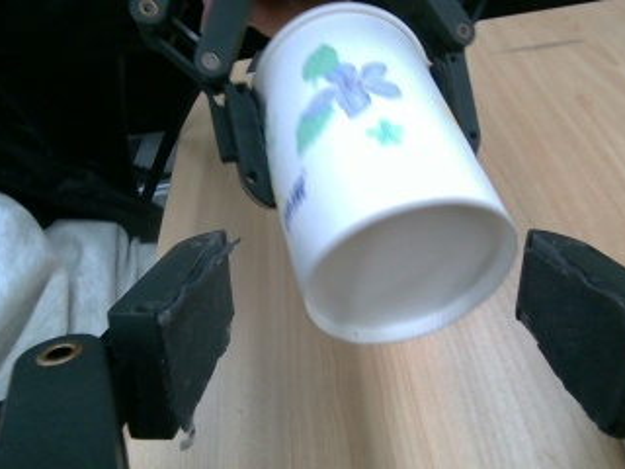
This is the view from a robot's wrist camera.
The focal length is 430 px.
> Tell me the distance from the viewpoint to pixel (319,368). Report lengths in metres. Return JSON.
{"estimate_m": 0.230}
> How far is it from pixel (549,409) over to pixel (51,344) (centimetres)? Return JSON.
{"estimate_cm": 21.3}
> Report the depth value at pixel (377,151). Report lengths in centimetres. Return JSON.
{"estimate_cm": 9.7}
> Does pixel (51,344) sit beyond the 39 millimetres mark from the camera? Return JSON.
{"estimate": true}
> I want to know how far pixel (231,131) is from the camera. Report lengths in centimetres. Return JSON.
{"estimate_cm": 13.5}
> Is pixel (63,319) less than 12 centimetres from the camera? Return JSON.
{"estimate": false}
